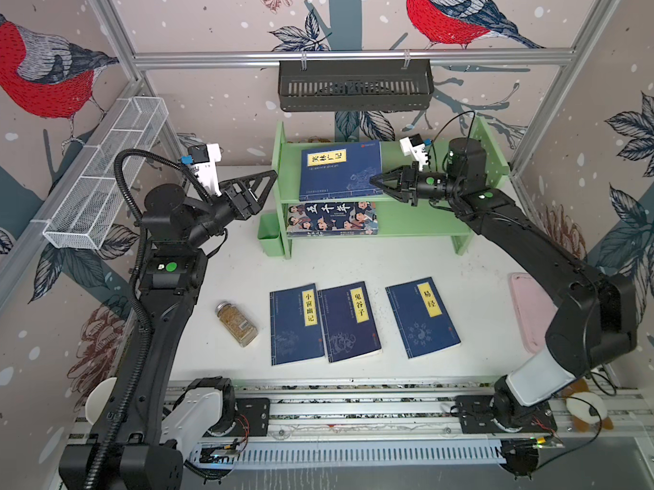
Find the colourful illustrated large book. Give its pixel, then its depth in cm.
(316, 218), 90.4 cm
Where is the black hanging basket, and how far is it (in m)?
(300, 88), 0.948 m
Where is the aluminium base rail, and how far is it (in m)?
(364, 421), 0.748 m
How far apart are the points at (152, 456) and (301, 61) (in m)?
0.848
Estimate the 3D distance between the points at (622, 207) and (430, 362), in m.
0.569
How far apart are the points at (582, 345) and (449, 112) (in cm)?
82.0
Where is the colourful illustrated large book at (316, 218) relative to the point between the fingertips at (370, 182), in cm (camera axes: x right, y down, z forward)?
-12.2, 8.9, 15.5
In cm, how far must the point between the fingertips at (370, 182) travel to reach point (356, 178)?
3.3
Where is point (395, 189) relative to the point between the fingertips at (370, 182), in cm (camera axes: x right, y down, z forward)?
4.6, 1.7, -4.4
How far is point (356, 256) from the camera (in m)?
0.995
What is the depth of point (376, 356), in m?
0.825
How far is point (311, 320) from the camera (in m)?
0.870
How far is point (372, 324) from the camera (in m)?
0.847
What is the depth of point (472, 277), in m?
0.964
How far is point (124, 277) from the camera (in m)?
0.925
